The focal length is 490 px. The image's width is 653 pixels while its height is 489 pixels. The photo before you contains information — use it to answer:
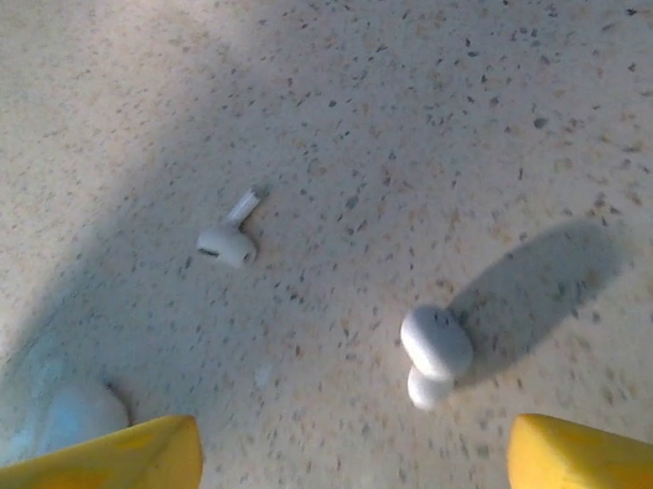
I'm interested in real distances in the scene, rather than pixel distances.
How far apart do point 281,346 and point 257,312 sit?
18 mm

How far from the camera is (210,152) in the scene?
0.215m

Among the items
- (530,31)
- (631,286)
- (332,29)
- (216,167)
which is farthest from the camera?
(216,167)

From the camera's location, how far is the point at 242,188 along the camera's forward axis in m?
0.199

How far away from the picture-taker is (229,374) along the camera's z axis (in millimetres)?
187

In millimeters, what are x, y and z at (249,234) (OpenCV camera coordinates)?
(-30, -4, 192)

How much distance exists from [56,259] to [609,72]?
0.938 ft

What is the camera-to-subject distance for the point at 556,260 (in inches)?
4.82

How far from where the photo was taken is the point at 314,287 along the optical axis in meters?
0.169

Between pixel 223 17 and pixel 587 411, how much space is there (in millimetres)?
212

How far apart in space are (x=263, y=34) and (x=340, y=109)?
60 mm

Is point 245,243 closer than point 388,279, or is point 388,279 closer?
point 388,279

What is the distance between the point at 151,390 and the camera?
214mm

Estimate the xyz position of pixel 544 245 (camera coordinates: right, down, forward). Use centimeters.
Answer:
(5.7, 0.0, 12.5)

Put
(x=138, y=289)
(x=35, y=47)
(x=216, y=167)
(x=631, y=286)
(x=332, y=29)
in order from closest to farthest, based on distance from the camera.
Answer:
(x=631, y=286) → (x=332, y=29) → (x=216, y=167) → (x=138, y=289) → (x=35, y=47)

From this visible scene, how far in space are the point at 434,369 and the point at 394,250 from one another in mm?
42

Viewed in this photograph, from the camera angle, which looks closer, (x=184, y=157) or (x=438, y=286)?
(x=438, y=286)

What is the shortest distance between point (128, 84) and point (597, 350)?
0.256m

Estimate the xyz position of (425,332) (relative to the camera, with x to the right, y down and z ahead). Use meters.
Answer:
(0.026, 0.023, 0.126)

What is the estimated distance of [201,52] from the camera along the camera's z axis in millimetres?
231

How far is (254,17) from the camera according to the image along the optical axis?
0.211 meters

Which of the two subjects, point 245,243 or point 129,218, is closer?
point 245,243

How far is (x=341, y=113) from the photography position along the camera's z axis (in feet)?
0.570
